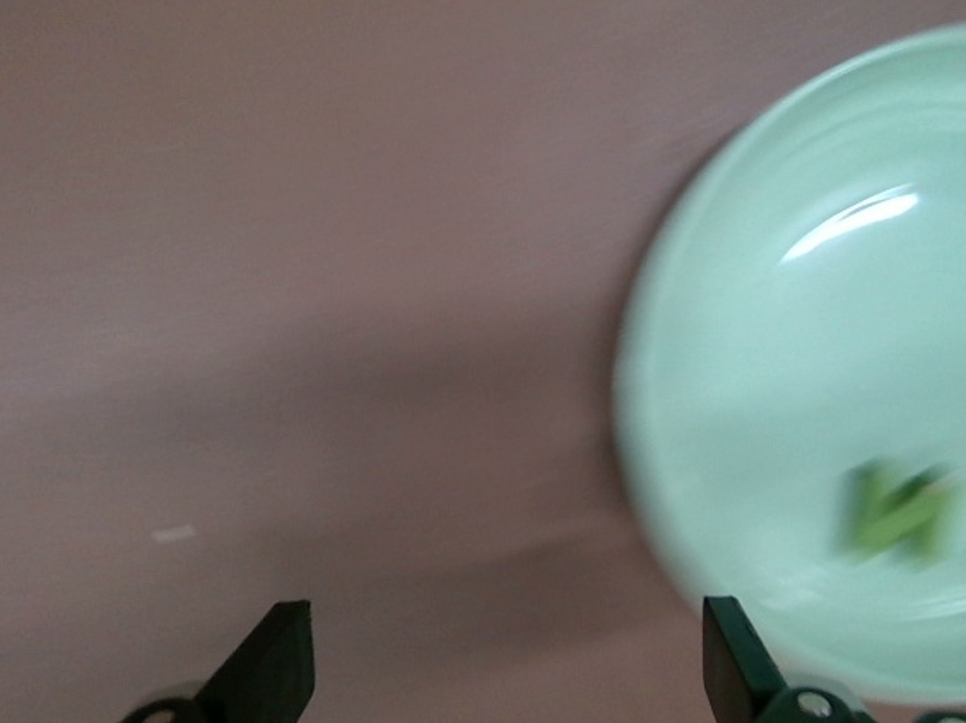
In this wrist-cam shot, is the pale green plate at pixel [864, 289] on the left or the right side of the fingers?
right
Is the pale green plate beyond where the jaws end up after a 40 mm advance along their pointing direction?
yes
In the wrist cam, what up/down offset separates the end effector's pointing axis from the pale green plate (mm)?
up 79 mm
